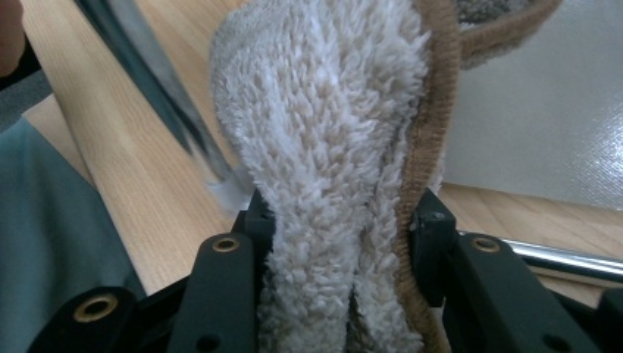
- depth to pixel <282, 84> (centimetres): 7.2
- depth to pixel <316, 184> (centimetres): 7.0
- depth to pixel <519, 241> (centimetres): 11.8
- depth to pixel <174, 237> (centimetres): 13.2
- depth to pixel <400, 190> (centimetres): 7.3
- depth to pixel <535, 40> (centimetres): 17.3
